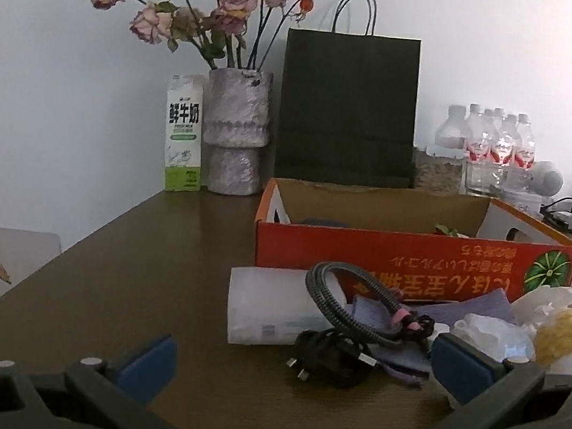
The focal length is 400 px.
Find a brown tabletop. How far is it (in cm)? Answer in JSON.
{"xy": [105, 287], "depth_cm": 35.2}
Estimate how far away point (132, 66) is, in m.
0.787
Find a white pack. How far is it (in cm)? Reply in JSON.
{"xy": [268, 308], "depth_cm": 27.2}
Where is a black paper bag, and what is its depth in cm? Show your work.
Pixel: (349, 105)
Edges: (279, 104), (415, 113)
Size in pixels = sqrt((415 - 279)^2 + (113 - 104)^2) = 136 px
Physical size ≈ 25.1 cm
Distance from the camera = focal length * physical size / size in pixels = 400 * 25.1 / 136 = 73.8 cm
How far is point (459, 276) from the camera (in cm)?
34.7
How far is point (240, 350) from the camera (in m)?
0.283
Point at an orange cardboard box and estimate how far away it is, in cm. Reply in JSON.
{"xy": [416, 254], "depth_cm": 33.8}
